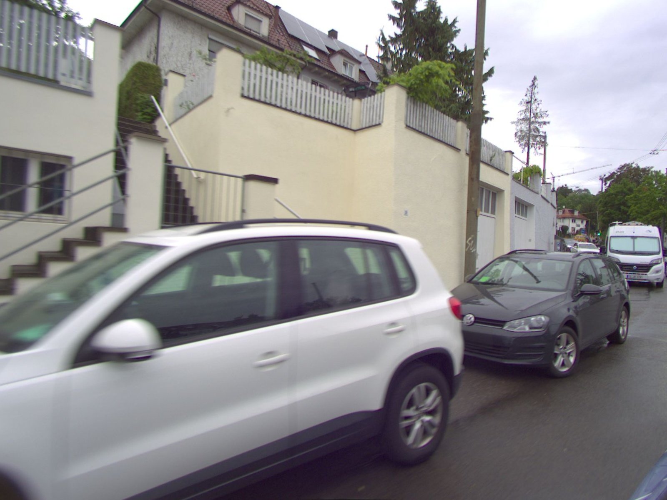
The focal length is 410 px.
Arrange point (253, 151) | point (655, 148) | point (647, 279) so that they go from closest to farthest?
point (253, 151) → point (647, 279) → point (655, 148)

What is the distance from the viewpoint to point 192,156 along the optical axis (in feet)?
28.6

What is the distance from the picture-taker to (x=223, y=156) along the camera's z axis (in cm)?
765

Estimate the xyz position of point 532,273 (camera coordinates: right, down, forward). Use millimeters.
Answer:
(3409, 388, 6963)

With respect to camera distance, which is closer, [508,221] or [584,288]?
[584,288]

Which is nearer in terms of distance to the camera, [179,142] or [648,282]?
[179,142]

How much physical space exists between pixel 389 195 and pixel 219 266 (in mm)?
7061

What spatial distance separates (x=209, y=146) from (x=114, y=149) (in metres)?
1.95

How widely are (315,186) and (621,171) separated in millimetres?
84967

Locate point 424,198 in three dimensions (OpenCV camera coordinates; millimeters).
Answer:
(2128, -1151, 9560)

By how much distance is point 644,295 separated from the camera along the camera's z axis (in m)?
12.9

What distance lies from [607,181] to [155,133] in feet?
292

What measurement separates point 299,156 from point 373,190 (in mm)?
1791

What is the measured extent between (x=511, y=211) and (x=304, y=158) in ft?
27.1

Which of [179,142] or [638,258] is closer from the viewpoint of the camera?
[179,142]

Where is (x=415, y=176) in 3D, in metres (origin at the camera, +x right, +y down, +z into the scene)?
(1.88, -1.62, 9.32)

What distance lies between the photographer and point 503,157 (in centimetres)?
1356

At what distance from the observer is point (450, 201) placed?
412 inches

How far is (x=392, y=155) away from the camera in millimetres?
8849

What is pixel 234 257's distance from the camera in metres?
2.18

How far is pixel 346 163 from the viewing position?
9.57m

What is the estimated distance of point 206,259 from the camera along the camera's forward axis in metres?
2.13

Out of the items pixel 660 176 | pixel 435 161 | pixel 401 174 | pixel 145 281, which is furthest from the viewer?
pixel 660 176
